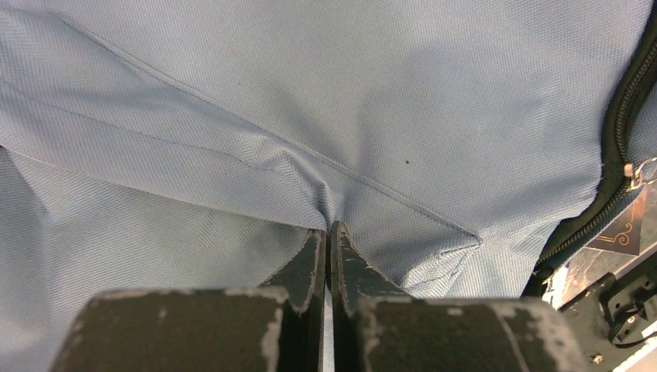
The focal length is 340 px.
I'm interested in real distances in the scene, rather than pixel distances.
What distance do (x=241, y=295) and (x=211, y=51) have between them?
135 mm

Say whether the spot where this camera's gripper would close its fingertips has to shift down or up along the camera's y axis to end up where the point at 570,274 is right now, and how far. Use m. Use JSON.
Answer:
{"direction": "down", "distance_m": 0.068}

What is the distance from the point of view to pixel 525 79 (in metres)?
0.149

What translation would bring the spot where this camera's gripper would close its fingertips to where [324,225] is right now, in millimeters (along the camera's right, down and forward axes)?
(-2, -3, -7)

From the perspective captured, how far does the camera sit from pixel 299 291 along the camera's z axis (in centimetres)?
7.5

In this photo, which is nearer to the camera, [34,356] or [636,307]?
[34,356]

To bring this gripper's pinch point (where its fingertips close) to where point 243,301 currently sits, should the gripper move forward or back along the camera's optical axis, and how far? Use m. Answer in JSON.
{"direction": "back", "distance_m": 0.116}

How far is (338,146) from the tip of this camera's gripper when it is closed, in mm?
37

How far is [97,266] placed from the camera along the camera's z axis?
5.90 inches

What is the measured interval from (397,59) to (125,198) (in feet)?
0.442

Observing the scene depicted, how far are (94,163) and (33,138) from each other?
2.4 cm

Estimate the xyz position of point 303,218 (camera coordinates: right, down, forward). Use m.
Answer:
(-0.013, 0.013, 0.142)

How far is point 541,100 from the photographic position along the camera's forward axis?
5.93 inches

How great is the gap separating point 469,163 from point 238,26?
11.8cm

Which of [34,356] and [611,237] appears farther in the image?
[611,237]

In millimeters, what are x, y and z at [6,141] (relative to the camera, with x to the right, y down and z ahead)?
(-127, -18, 129)

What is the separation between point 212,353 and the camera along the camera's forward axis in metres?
0.030

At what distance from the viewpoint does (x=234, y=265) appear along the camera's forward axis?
16.0 cm

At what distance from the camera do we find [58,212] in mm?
144

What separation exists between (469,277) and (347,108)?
95mm

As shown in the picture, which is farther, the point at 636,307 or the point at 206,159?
the point at 636,307

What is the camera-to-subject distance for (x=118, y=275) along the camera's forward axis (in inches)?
5.99

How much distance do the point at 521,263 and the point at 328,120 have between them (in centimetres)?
11.3

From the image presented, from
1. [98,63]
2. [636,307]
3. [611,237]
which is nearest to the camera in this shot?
[98,63]

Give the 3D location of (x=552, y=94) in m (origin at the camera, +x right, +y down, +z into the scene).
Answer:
(0.099, -0.042, 0.150)

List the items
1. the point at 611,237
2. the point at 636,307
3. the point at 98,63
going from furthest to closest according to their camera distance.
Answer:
the point at 636,307
the point at 611,237
the point at 98,63

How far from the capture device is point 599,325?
353mm
